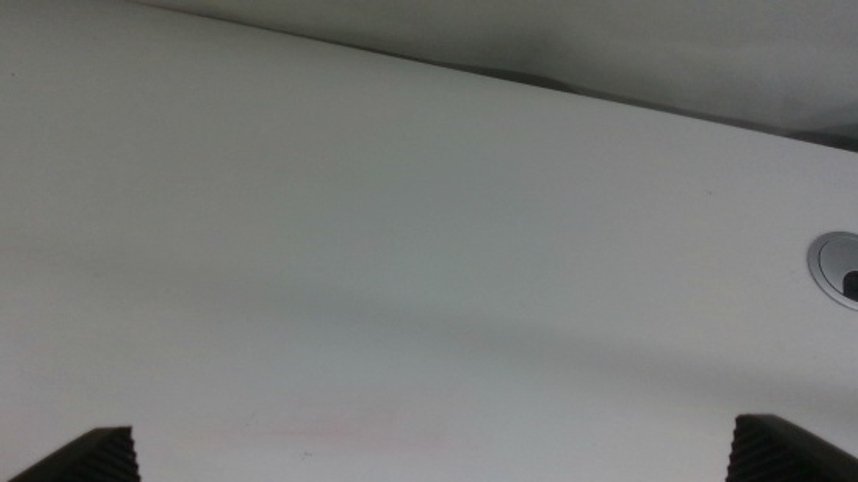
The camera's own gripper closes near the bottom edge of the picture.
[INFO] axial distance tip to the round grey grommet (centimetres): 29.7
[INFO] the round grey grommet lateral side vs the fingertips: right
